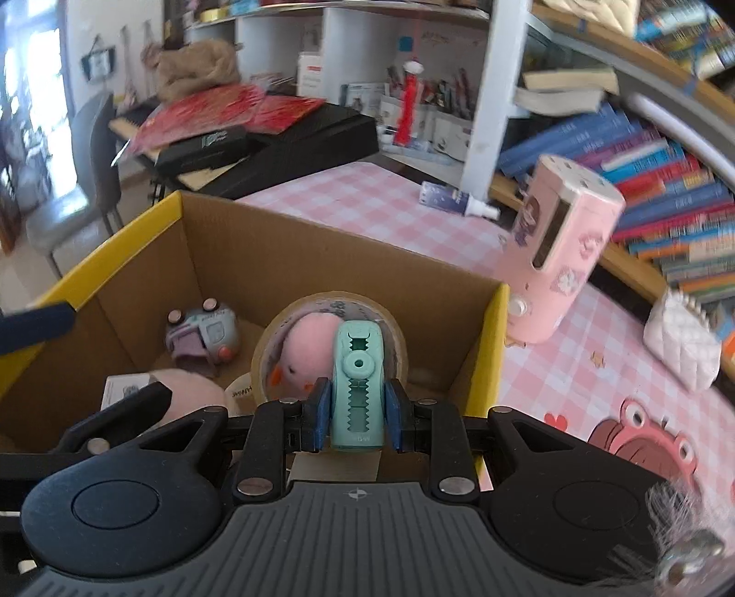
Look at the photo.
The depth of the pink plush chick seen at (299, 355) is 0.179 metres.
The depth of the white label seen at (122, 388) is 0.136 metres.
The depth of the small spray bottle seen at (459, 202) is 0.439 metres.
The depth of the pink cylindrical case seen at (558, 257) is 0.228 metres.
The depth of the small toy car seen at (204, 335) is 0.228 metres.
The depth of the mint green correction tape dispenser seen at (359, 380) is 0.133 metres.
Depth-wise, point (389, 199) exceeds point (388, 500) by 0.414 metres.
